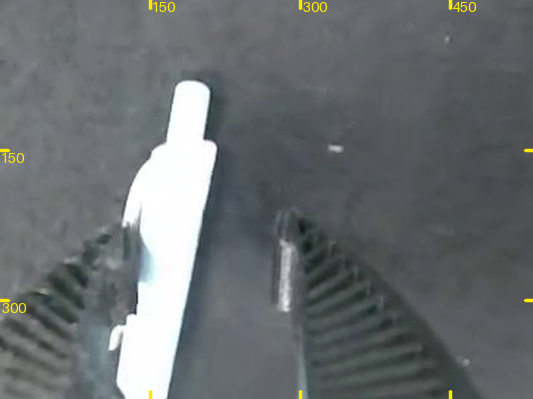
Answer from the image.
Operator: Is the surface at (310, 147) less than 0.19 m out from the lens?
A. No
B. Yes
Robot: B
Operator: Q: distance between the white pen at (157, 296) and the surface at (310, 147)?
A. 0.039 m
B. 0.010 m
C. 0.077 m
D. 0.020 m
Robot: A
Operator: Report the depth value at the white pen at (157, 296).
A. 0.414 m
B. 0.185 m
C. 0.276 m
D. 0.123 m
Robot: D
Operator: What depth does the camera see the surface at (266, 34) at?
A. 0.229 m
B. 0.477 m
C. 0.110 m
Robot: C
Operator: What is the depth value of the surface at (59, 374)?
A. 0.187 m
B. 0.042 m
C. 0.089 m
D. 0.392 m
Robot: C
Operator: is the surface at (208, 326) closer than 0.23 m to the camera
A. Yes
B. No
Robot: A
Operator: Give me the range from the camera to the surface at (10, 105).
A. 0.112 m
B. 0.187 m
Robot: A
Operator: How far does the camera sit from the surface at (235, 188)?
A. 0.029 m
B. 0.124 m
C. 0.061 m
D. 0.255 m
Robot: B
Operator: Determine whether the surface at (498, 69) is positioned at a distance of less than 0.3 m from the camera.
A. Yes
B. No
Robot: A
